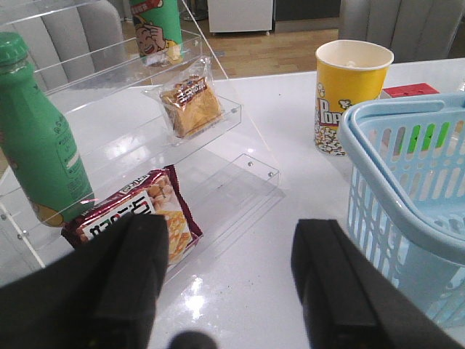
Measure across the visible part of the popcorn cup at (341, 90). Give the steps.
Actual size: about 20.0 cm
Edges: (319, 149), (360, 40)
Size in the image = sqrt((360 - 319)^2 + (149 - 40)^2) = 116 px
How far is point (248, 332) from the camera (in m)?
0.41
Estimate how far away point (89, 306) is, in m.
0.08
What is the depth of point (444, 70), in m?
0.92
